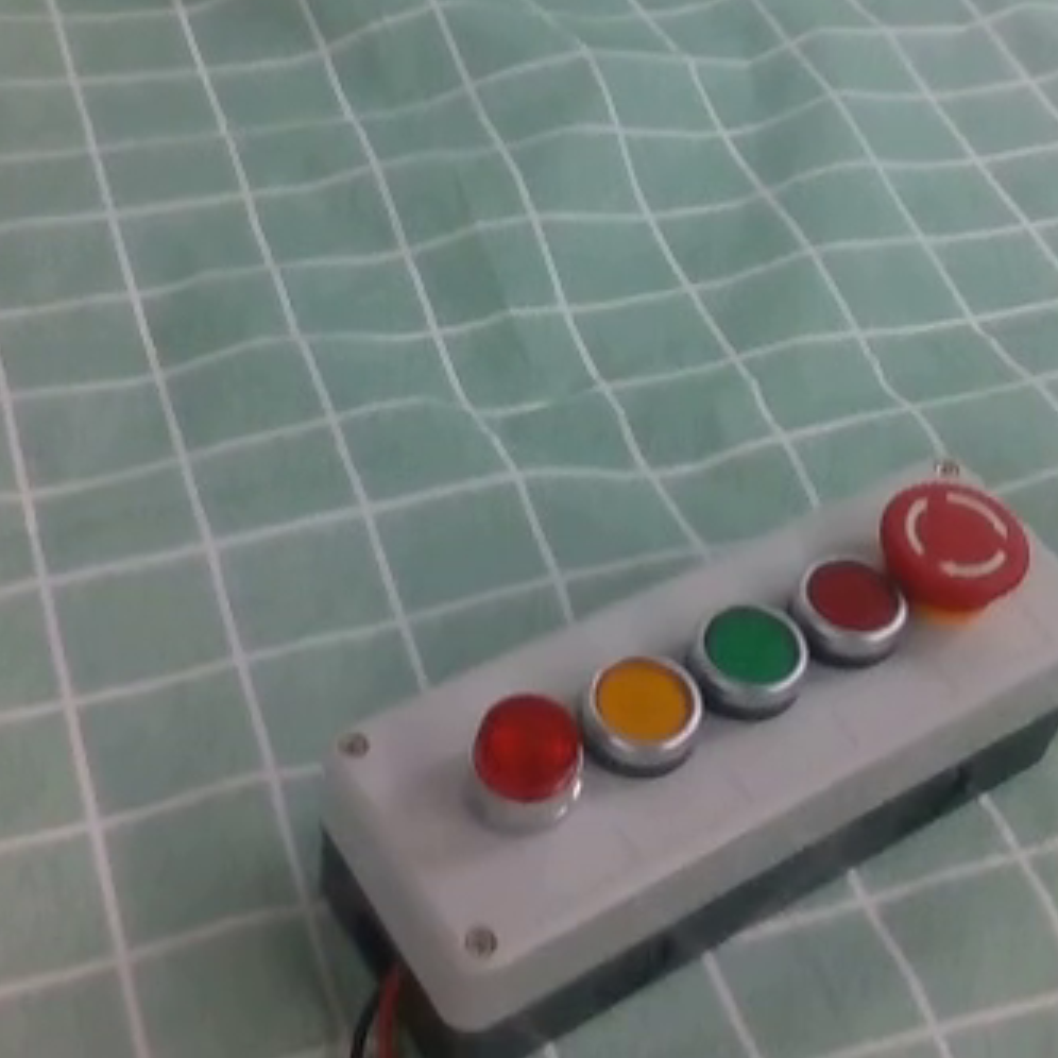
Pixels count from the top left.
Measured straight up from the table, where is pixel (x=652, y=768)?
Approximately 70 millimeters.
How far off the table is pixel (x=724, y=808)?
Approximately 64 millimeters.
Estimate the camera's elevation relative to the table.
Approximately 461 millimeters.
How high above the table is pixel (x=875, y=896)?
Approximately 0 millimeters.
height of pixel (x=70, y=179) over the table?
Approximately 0 millimeters.
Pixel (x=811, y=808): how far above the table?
Approximately 56 millimeters.
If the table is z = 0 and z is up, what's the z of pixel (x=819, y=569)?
Approximately 76 millimeters.
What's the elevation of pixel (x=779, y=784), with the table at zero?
Approximately 64 millimeters.
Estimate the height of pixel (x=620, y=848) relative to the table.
Approximately 64 millimeters.
